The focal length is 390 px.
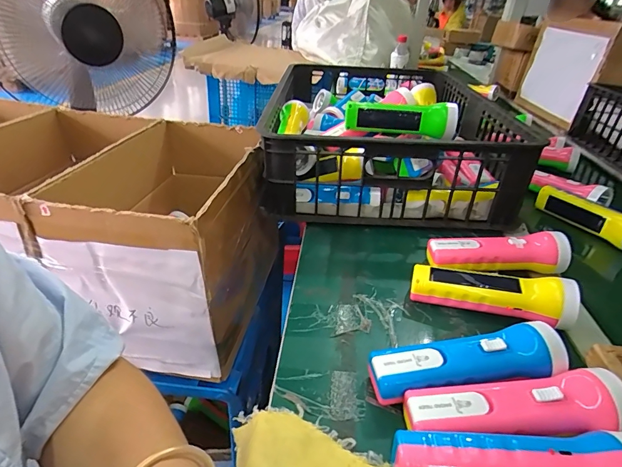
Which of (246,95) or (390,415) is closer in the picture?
(390,415)

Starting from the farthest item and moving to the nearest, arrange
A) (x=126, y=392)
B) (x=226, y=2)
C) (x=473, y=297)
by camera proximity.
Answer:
(x=226, y=2)
(x=473, y=297)
(x=126, y=392)

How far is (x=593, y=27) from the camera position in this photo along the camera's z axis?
3.166 ft

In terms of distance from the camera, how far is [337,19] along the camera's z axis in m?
1.511

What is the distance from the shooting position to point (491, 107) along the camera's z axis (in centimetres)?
67.1

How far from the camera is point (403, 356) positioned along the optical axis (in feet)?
1.084

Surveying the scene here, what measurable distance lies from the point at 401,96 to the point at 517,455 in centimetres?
50.2

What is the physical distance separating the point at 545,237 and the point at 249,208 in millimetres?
400

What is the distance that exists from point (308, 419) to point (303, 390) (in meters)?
0.027

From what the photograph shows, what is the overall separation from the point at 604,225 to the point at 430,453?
0.492 m

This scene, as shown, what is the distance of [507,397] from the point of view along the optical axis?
0.968ft

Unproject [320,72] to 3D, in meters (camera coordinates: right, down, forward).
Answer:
(0.025, -0.410, 0.985)

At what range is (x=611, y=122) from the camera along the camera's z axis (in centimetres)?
84.5

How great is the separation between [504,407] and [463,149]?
32.6cm

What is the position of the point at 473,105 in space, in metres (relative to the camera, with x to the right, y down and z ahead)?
(0.303, -0.239, 0.720)

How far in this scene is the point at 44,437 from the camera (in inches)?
9.41

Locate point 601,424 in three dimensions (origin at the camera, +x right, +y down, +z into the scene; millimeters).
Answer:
(206, 136, 273)

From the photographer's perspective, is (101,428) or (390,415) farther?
(390,415)

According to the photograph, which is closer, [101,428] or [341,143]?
[101,428]

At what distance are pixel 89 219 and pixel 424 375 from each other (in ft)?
1.265

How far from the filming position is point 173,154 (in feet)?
2.494

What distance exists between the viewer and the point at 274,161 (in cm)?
54.5

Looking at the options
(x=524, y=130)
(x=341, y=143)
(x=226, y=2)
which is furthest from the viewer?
(x=226, y=2)
